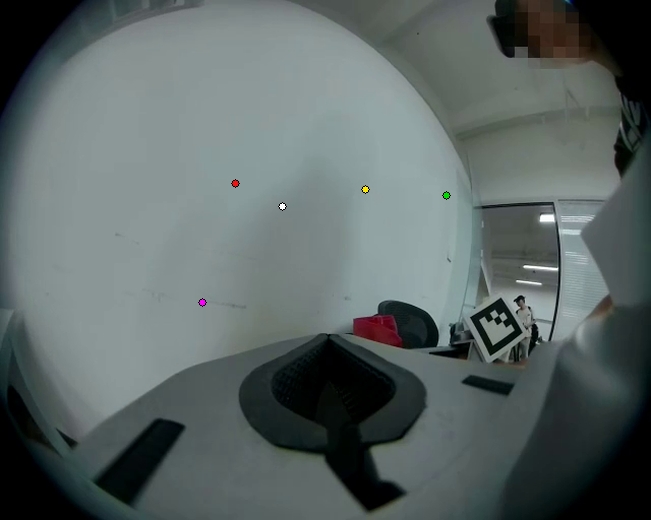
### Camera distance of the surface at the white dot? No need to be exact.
32 centimetres.

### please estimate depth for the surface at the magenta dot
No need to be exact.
It's roughly 24 centimetres from the lens.

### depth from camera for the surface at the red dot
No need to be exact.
Looks like 27 centimetres.

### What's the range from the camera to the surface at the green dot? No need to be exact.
I'd say 80 centimetres.

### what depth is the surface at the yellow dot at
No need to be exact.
Maybe 44 centimetres.

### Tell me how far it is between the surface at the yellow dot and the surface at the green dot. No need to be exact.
Looks like 77 centimetres.

